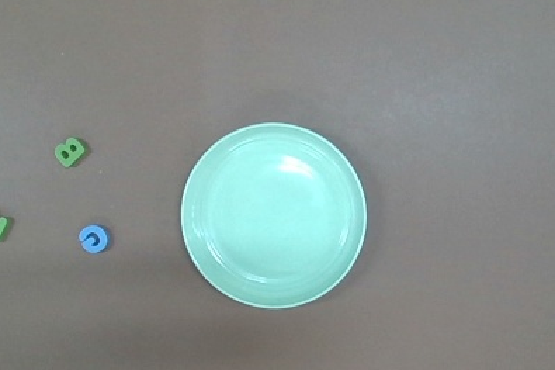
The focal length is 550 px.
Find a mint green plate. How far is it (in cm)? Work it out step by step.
Location: (276, 210)
Edges: (181, 215), (366, 215)
Size in the image = 366 − 181 = 185 px
Real size ≈ 19.7 cm
Depth = focal length × real size ÷ size in the image = 550 × 19.7 ÷ 185 = 58.6 cm
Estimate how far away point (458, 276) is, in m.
0.606
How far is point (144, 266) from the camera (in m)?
0.620
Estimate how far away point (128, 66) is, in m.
0.590
